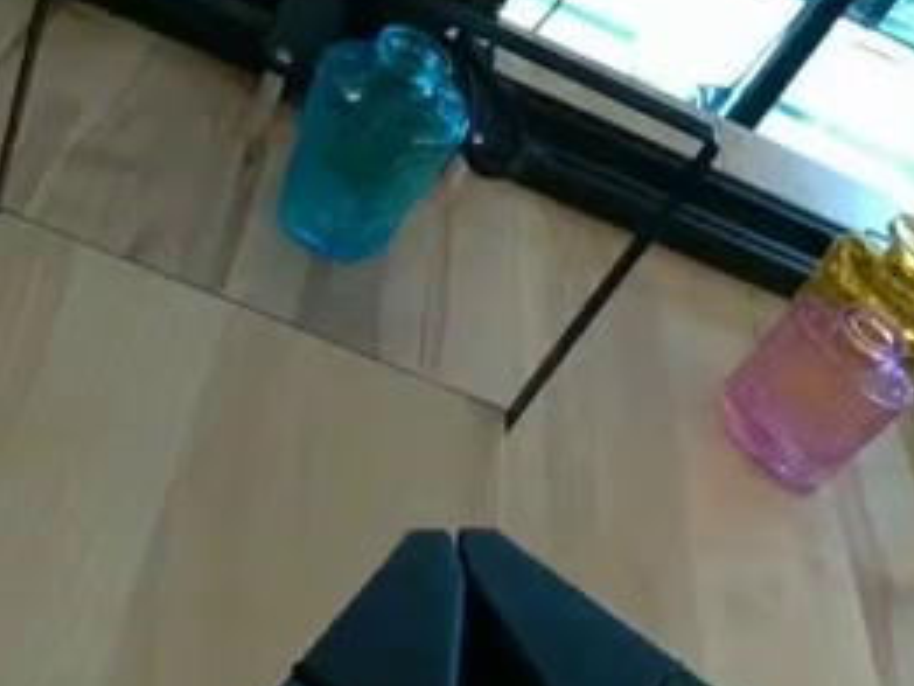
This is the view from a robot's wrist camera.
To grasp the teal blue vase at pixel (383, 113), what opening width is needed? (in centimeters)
Probably around 6.3 centimeters.
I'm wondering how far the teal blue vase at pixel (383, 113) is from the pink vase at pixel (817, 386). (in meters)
I'd say 0.236 meters.
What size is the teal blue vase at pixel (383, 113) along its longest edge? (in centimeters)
10.5 centimeters end to end.
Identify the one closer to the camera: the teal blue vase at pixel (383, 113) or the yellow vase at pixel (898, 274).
The teal blue vase is closer.
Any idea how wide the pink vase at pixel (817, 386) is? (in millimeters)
Best guess: 87 millimeters.
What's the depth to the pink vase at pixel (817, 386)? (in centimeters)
The pink vase at pixel (817, 386) sits about 52.5 centimeters away.
